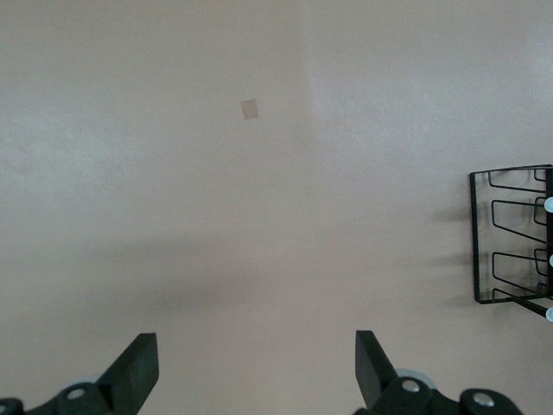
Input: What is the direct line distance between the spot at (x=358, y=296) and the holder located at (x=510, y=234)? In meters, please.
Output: 0.279 meters
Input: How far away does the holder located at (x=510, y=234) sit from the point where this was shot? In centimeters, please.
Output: 56.6 centimeters
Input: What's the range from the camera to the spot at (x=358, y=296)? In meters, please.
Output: 0.577 meters
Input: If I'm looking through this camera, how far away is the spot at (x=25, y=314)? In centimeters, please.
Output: 58.0 centimeters
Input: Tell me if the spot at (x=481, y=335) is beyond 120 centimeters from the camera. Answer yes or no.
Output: no
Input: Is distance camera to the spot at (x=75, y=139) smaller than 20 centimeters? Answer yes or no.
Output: no
